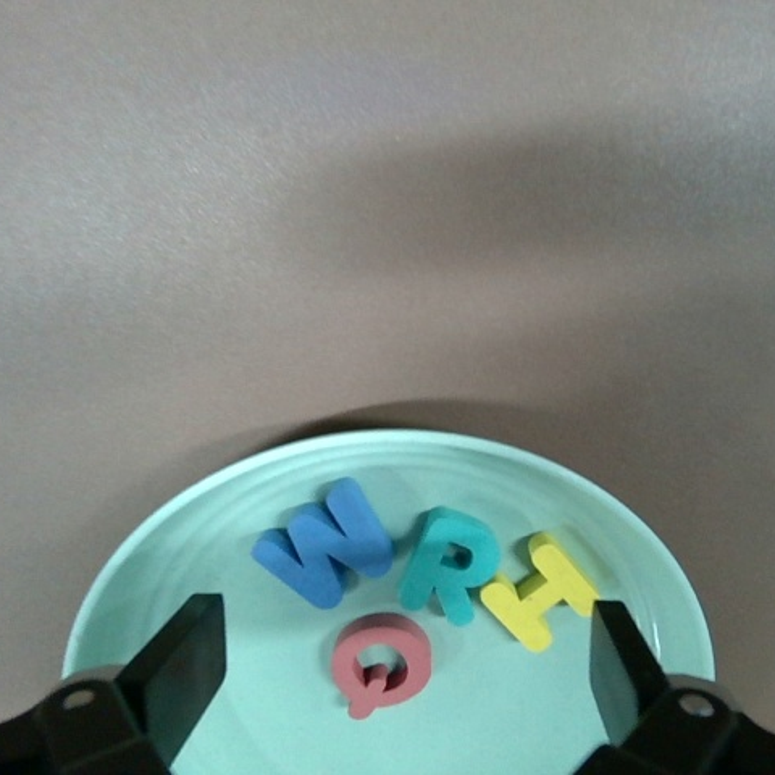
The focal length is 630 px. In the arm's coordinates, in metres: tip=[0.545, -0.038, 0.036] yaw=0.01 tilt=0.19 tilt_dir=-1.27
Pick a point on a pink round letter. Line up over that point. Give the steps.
Pink round letter: pixel (373, 687)
Where the gripper would land: (410, 569)
Offset right in the picture ≈ -0.013 m
Offset up in the picture ≈ -0.044 m
Picture right, in the arm's axes = (cos(yaw), sin(yaw)) = (cos(0.01), sin(0.01)) = (1.000, 0.010)
Picture up, in the arm's axes = (-sin(yaw), cos(yaw)) = (-0.010, 1.000)
Move = offset right · picture right + offset up · picture up = -0.013 · (1.000, 0.010) + (-0.044) · (-0.010, 1.000) = (-0.013, -0.044) m
Goal = tip + move = (0.545, -0.038) + (-0.013, -0.044) = (0.532, -0.082) m
Length of the move = √((-0.013)² + (-0.044)²) = 0.046 m
Lined up before the move (within 0.02 m)? 0.046 ≥ 0.02, so no
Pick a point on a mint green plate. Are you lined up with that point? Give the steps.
Mint green plate: pixel (502, 709)
Where the gripper would land: (410, 569)
Offset right in the picture ≈ 0.030 m
Offset up in the picture ≈ -0.063 m
Picture right, in the arm's axes = (cos(yaw), sin(yaw)) = (cos(0.01), sin(0.01)) = (1.000, 0.010)
Picture up, in the arm's axes = (-sin(yaw), cos(yaw)) = (-0.010, 1.000)
Move = offset right · picture right + offset up · picture up = 0.030 · (1.000, 0.010) + (-0.063) · (-0.010, 1.000) = (0.031, -0.063) m
Goal = tip + move = (0.545, -0.038) + (0.031, -0.063) = (0.576, -0.101) m
Length of the move = √(0.031² + (-0.063)²) = 0.070 m
Lined up (within 0.02 m)? 0.070 ≥ 0.02, so no
